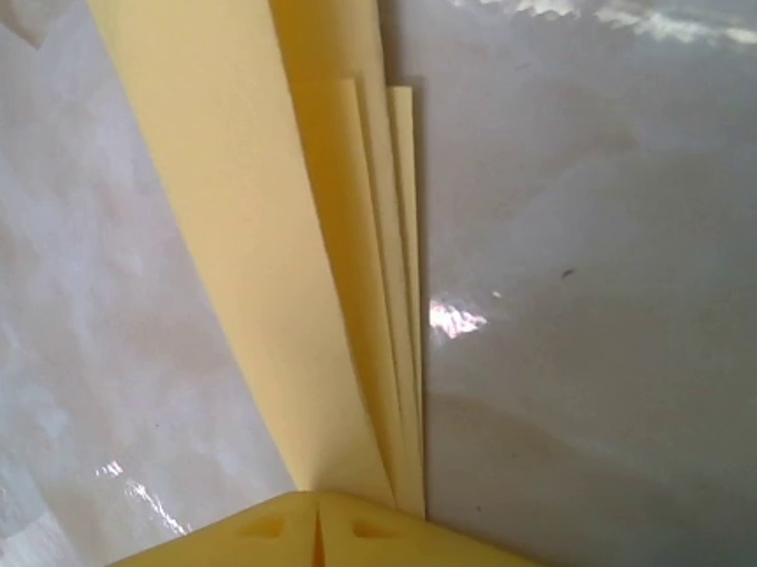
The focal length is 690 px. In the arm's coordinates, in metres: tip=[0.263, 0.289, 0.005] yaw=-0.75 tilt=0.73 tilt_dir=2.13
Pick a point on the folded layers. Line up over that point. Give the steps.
Folded layers: at (287, 222)
Where the gripper would land: (327, 523)
Offset right in the image ~ -0.001 m
Offset up in the image ~ 0.043 m
Image right, in the arm's axes = (cos(yaw), sin(yaw)) = (cos(-0.75), sin(-0.75)) = (0.732, -0.682)
Image up, in the arm's axes = (-sin(yaw), cos(yaw)) = (0.682, 0.732)
Move = offset right * image right + offset up * image up = -0.001 * (0.732, -0.682) + 0.043 * (0.682, 0.732) = (0.029, 0.032) m
New position = tip + move = (0.263, 0.289) + (0.029, 0.032) = (0.292, 0.321) m
Length of the move = sqrt(0.029**2 + 0.032**2) = 0.043 m
Already lined up (within 0.02 m)? 0.043 >= 0.02, so no
